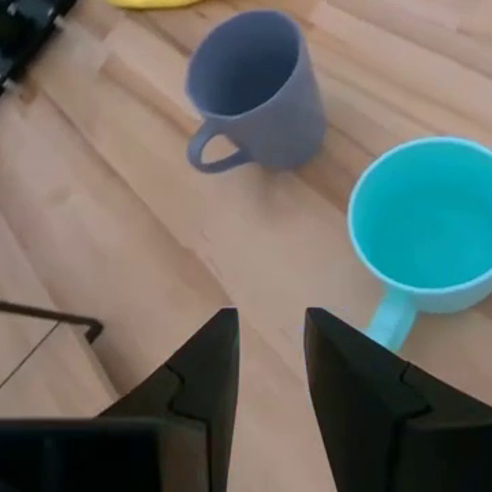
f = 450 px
- Name the object, the cyan mug at (438, 204) or the grey-blue mug at (253, 88), that is closer to the gripper's fingertips.
- The cyan mug.
- To narrow the gripper's gap from the handle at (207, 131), is a move to the left or to the right needed?
- Left.
- Will moving the gripper forward by 40 cm undershoot the handle at the fingertips? Yes or no?
- No.
